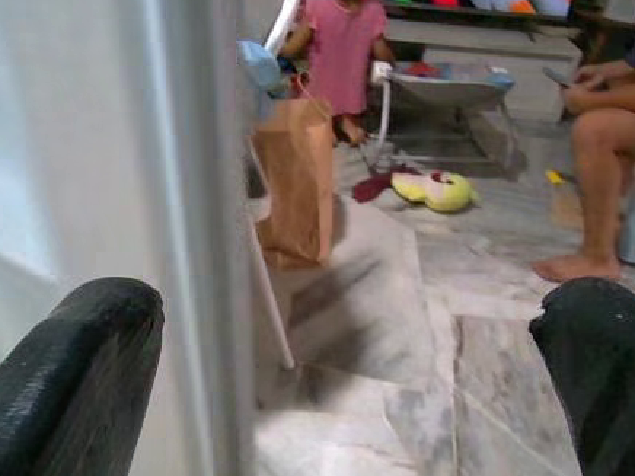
### closer to camera: the spot at pixel (29, 460) or the spot at pixel (120, 63)?
the spot at pixel (29, 460)

### Tell me the distance from the camera to the spot at pixel (88, 332).
approximately 7.6 centimetres

### Roughly how far is the spot at pixel (587, 434) from the spot at pixel (88, 332) in the actual scene?
approximately 7.3 centimetres

### Between the spot at pixel (587, 434) and the spot at pixel (481, 405), which is at greater depth?
the spot at pixel (481, 405)

### What's the distance to the spot at pixel (440, 414) from the camera position?
approximately 109.4 centimetres

